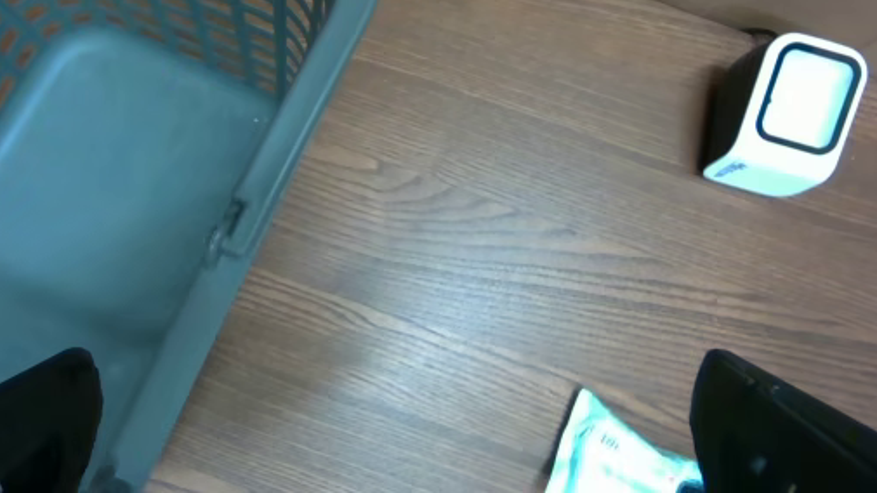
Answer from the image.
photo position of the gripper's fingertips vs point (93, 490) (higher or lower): higher
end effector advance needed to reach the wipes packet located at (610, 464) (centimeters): 24
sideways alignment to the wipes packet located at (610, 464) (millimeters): 182 right
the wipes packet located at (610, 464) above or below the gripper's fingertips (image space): below
